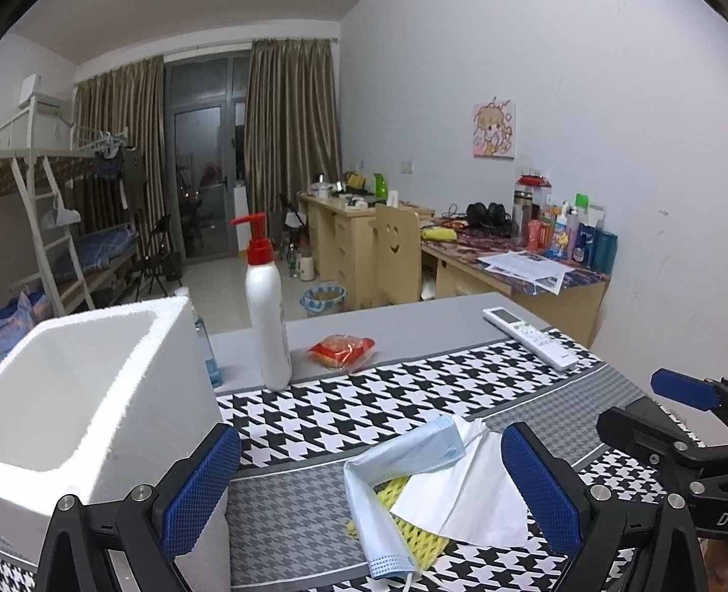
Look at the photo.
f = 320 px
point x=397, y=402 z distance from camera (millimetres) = 337
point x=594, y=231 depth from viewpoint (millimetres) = 892
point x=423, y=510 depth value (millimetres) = 193
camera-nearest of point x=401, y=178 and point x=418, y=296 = point x=418, y=296
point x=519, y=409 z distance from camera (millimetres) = 318
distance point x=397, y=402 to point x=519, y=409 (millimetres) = 146
